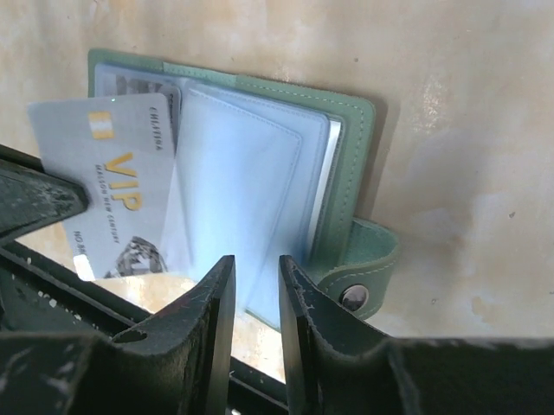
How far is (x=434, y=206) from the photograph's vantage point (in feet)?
0.414

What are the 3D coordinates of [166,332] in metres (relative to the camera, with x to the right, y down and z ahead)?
(-0.022, 0.025, 0.074)

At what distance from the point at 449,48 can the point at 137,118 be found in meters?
0.121

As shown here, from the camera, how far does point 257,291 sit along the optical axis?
163mm

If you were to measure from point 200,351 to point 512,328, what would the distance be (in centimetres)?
10.5

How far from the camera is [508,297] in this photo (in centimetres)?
12.1

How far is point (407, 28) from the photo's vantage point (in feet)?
0.386

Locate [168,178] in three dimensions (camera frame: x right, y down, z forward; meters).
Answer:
(-0.050, -0.013, 0.171)

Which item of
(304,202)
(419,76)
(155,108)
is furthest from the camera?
(155,108)

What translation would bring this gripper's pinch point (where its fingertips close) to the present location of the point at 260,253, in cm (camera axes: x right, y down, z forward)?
(0.1, -0.2, 0.8)

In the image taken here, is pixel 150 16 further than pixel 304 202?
Yes

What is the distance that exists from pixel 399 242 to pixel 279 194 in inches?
1.85

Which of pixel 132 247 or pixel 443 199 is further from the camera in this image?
pixel 132 247

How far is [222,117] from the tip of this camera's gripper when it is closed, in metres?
0.060

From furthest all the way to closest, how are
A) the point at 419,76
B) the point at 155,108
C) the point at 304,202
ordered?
the point at 155,108, the point at 304,202, the point at 419,76

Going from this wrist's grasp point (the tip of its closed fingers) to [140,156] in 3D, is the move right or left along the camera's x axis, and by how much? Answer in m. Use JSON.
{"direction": "left", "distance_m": 0.052}

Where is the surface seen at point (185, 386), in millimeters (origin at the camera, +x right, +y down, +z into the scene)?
(-15, 30, 62)

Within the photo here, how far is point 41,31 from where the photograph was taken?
0.710 feet

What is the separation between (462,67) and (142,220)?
0.465 ft

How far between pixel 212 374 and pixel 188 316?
0.018 metres

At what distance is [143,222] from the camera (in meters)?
0.174

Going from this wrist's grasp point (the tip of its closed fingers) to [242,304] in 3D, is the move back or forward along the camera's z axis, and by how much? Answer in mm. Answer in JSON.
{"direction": "forward", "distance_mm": 22}

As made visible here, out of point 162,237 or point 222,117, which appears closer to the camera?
point 222,117

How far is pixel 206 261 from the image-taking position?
0.175 m

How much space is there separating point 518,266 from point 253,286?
9.8 cm

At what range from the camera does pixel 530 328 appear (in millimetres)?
120

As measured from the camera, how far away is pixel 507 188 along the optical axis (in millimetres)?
114
